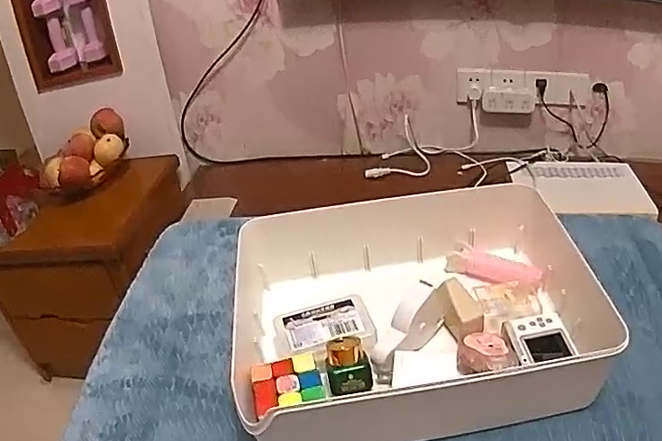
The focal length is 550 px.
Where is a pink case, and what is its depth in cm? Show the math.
Pixel: (496, 266)
Endpoints: (449, 255), (541, 281)
Apparent span = sqrt((541 - 449)^2 + (281 - 255)^2) = 96 px
Physical span ≈ 10.3 cm
Distance = focal length * physical span / apparent span = 550 * 10.3 / 96 = 59.0 cm
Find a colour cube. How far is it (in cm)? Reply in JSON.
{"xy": [289, 385], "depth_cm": 43.2}
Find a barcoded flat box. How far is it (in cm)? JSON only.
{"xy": [318, 322], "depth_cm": 51.1}
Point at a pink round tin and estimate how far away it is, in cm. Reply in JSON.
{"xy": [487, 354], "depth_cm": 46.4}
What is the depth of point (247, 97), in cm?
133.9
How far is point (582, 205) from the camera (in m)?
1.12
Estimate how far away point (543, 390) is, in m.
0.41
